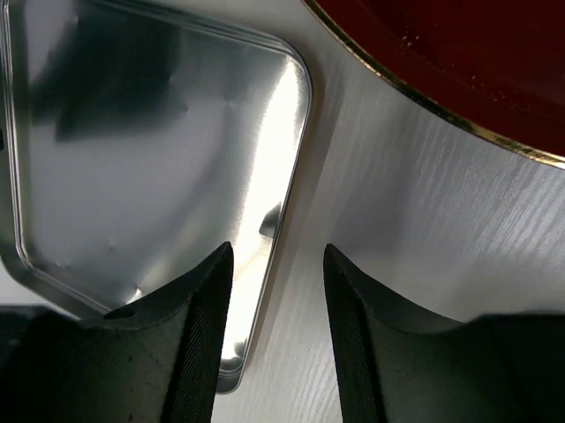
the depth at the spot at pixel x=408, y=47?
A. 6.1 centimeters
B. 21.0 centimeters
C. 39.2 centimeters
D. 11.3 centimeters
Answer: D.
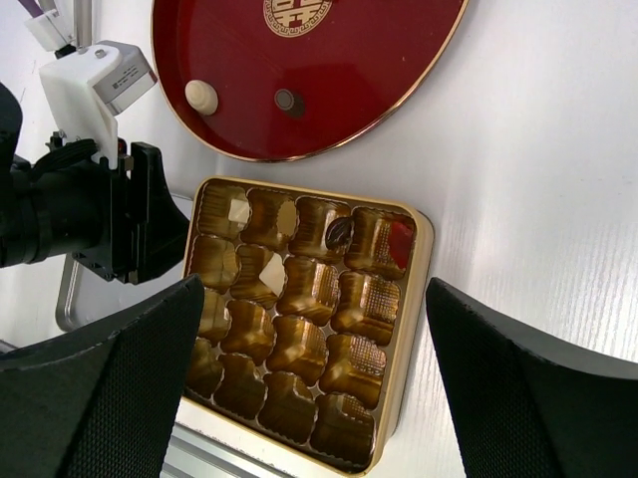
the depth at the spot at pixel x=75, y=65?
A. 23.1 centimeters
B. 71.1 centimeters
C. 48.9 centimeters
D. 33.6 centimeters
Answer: A.
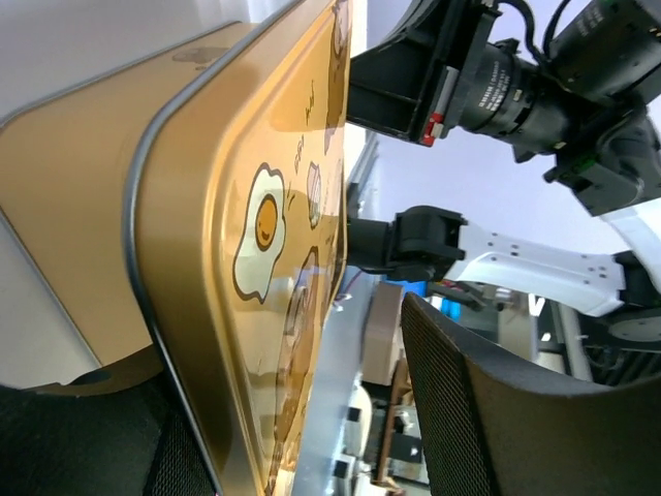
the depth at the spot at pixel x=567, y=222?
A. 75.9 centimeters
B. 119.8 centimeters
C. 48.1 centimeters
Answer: A.
